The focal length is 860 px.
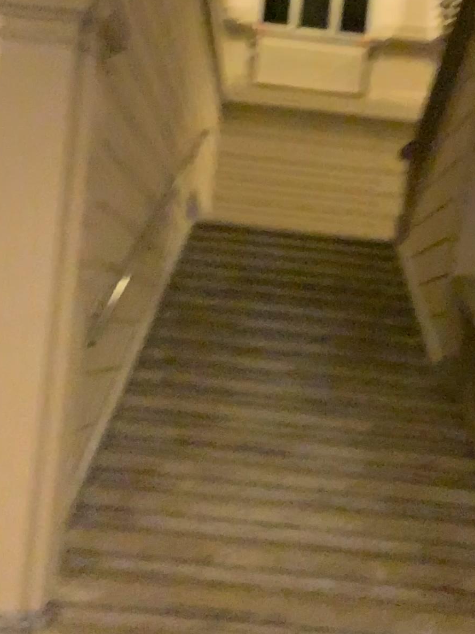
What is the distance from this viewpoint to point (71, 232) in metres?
4.02

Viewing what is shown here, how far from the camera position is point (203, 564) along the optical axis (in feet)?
14.3

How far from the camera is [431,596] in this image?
13.7ft

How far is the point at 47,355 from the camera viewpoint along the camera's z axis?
3.89 m

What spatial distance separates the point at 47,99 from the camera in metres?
3.88

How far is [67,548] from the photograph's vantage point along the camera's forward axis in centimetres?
441

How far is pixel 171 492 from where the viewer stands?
4933 millimetres

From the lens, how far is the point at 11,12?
12.6ft

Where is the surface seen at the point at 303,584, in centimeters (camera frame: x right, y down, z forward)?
(33, 133, 424)

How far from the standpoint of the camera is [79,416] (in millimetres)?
4967
